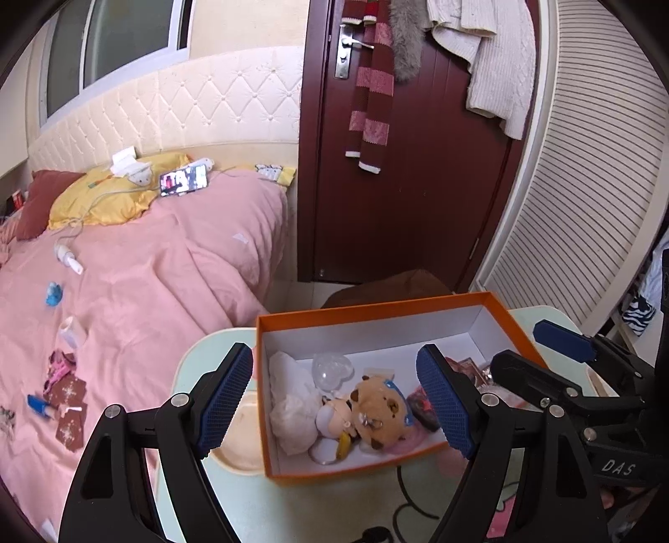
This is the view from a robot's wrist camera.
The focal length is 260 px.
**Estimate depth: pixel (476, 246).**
It's roughly 95.2 centimeters from the lens.

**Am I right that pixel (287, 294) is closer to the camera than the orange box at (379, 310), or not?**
nope

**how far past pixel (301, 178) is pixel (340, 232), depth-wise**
Estimated 14.5 centimeters.

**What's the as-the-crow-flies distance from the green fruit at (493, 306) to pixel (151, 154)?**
The camera can't see the green fruit from here.

